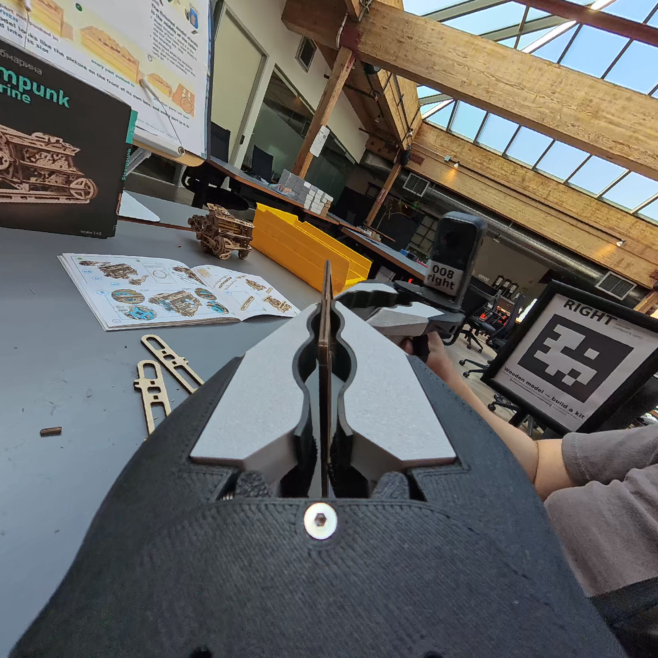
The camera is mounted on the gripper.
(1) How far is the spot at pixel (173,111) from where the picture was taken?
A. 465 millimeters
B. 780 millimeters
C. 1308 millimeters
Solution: A
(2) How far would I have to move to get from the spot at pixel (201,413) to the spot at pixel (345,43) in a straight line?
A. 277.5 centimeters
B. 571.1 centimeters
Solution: B
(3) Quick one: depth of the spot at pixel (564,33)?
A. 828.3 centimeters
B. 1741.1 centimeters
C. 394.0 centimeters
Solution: C
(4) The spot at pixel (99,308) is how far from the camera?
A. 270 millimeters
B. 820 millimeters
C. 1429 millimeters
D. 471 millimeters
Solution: A
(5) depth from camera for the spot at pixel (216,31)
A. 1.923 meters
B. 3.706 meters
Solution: B
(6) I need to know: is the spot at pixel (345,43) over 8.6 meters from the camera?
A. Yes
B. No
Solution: B
